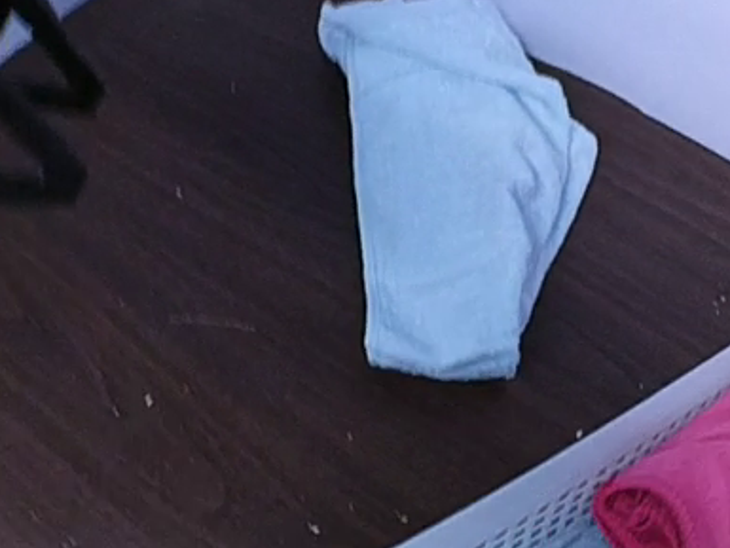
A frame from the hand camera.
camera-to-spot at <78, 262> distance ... 16 in
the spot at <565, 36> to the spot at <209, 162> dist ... 12 in
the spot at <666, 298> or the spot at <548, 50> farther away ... The spot at <548, 50>
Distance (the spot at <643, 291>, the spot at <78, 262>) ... 15 in
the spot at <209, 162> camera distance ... 18 in
